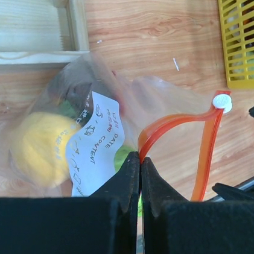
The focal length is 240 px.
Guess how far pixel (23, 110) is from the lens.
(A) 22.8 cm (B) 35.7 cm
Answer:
B
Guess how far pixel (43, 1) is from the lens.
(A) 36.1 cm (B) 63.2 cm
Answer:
A
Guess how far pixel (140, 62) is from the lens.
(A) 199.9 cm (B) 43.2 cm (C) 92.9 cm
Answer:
B
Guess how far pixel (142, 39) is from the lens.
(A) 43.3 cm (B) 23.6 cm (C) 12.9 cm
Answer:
A
